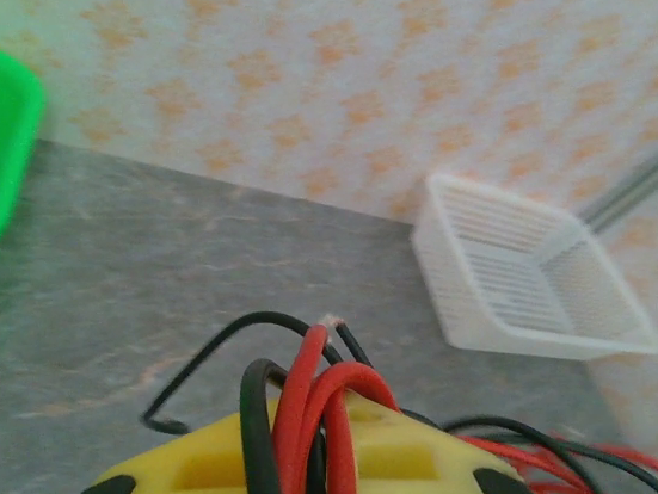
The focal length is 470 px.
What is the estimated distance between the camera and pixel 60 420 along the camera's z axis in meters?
0.357

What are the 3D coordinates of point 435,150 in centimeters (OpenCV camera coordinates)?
(14.6, -13.2, 65.0)

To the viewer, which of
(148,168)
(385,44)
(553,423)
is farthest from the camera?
(553,423)

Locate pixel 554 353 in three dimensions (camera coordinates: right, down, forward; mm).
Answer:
(313, 149, 663)

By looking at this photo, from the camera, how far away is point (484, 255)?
787 millimetres

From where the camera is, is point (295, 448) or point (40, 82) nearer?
point (295, 448)

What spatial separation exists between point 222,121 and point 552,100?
42.5 cm

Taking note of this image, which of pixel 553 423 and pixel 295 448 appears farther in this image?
pixel 553 423

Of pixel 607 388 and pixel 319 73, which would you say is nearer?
pixel 319 73

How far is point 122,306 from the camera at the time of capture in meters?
0.440

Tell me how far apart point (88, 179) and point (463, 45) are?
0.448m

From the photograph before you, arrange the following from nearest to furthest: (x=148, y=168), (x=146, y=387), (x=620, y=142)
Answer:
1. (x=146, y=387)
2. (x=148, y=168)
3. (x=620, y=142)

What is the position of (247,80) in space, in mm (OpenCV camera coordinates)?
(-90, -185, 516)

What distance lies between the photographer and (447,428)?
52.6 centimetres

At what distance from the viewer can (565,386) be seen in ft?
2.242

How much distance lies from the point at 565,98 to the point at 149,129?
20.75 inches

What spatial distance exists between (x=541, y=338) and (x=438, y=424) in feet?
0.506

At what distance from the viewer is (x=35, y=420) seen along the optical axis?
0.349 m

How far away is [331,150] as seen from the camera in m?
0.615

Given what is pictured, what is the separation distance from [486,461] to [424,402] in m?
0.506

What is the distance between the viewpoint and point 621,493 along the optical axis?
60.1 cm

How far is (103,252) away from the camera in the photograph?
466 millimetres

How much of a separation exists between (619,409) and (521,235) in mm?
307
